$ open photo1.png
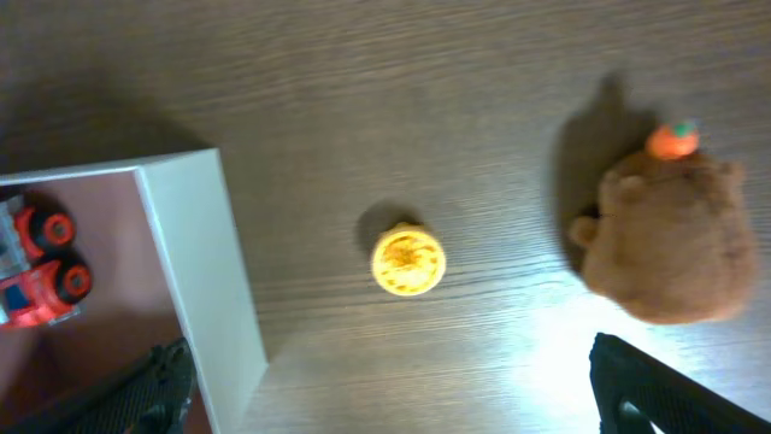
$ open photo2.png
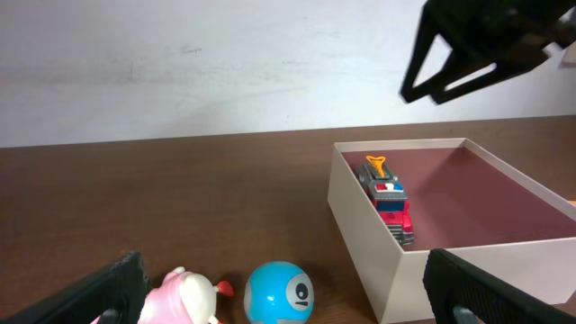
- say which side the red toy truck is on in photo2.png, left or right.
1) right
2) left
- 1
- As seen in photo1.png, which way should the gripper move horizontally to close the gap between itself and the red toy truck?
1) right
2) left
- 2
